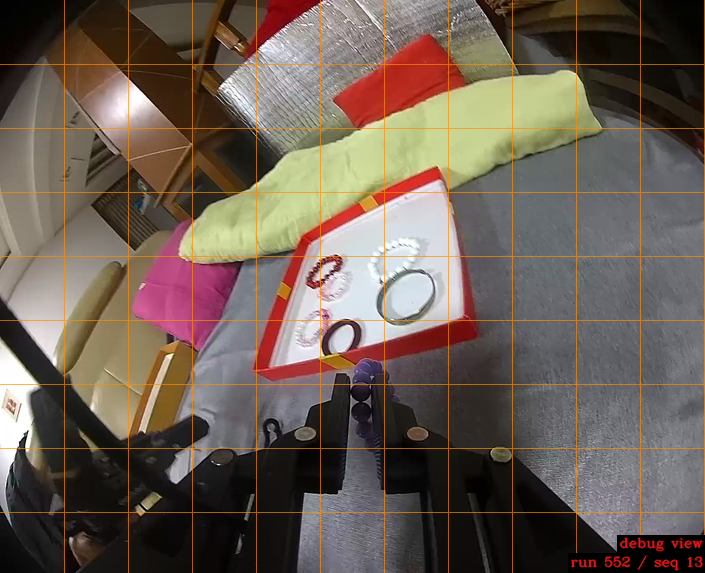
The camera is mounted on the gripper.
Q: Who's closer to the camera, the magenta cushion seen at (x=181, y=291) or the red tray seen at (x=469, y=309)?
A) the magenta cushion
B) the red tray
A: B
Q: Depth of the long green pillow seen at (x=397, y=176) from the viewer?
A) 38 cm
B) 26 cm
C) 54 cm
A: A
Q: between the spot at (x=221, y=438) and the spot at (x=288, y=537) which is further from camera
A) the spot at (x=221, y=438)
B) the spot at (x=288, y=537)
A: A
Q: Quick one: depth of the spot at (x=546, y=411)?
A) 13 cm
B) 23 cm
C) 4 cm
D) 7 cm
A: A
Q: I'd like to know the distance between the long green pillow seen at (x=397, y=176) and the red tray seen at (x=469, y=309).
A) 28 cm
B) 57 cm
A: A
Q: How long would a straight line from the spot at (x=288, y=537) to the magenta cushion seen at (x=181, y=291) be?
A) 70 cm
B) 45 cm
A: A
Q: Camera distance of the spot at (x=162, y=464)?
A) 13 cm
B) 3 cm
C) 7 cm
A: A
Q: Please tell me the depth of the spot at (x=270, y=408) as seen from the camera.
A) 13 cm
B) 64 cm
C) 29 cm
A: C
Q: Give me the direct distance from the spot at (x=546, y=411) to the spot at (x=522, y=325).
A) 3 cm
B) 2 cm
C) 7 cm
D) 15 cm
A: C
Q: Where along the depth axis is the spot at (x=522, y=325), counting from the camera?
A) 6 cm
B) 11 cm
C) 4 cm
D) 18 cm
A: D
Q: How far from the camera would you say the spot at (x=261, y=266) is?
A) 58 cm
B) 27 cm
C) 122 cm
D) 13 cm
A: A
